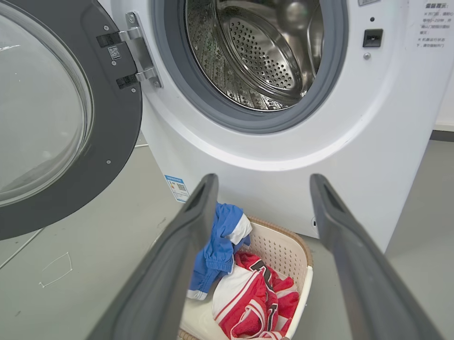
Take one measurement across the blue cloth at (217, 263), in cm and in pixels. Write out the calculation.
Physical size ≈ 21.3 cm
Endpoints: (205, 298), (239, 208)
Apparent size = √((239 - 205)² + (298 - 208)²) = 96 px
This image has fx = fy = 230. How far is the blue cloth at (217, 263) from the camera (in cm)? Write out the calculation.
Distance from the camera = focal length × physical size / apparent size = 230 × 21.3 / 96 = 51.0 cm
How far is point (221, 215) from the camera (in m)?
0.512
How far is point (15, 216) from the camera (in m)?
0.386
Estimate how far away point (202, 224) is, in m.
0.088
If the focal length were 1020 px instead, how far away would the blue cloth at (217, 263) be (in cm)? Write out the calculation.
Distance from the camera = focal length × physical size / apparent size = 1020 × 21.3 / 96 = 226.3 cm
